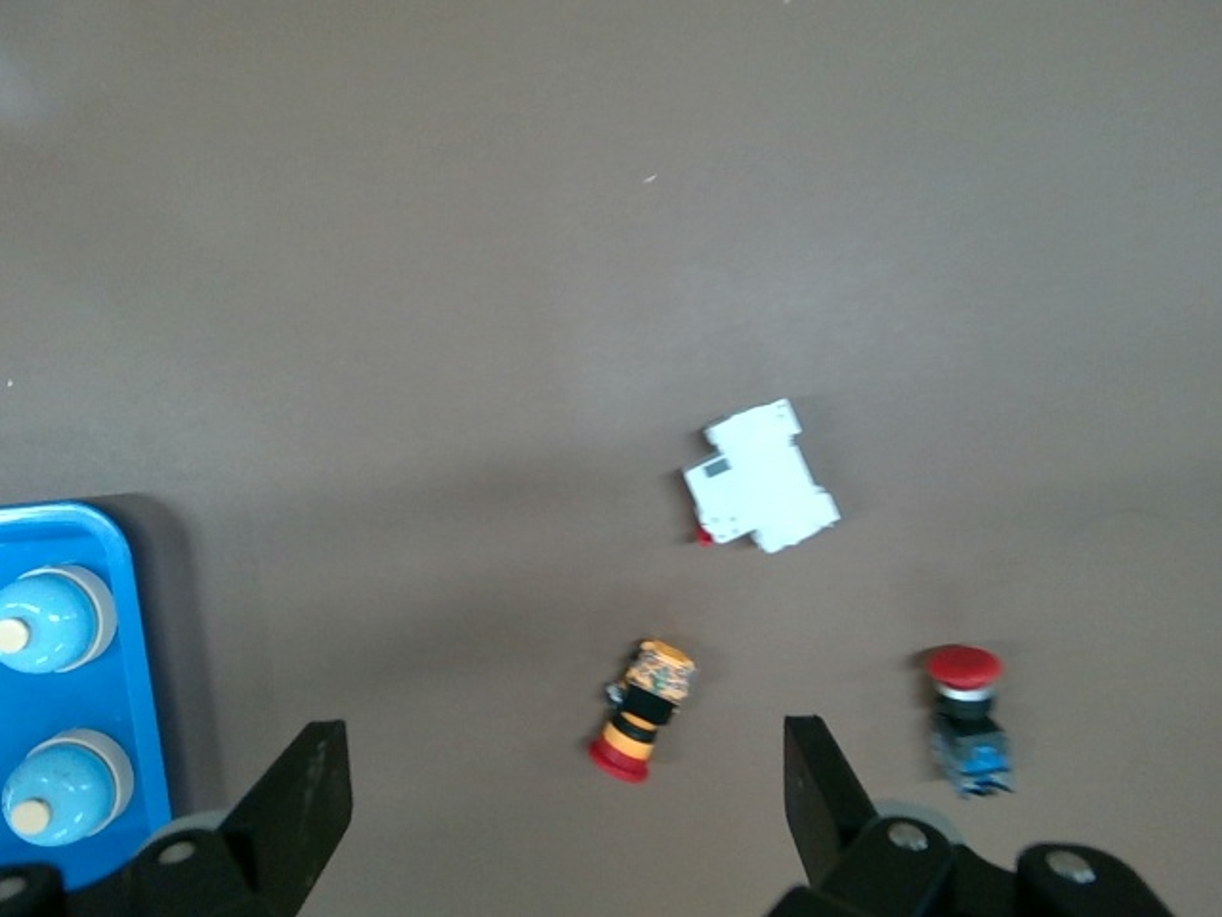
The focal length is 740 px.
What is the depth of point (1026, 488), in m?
0.43
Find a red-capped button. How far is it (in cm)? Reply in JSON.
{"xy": [965, 719], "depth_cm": 41.3}
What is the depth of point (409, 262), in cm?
43.0
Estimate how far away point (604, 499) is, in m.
0.44
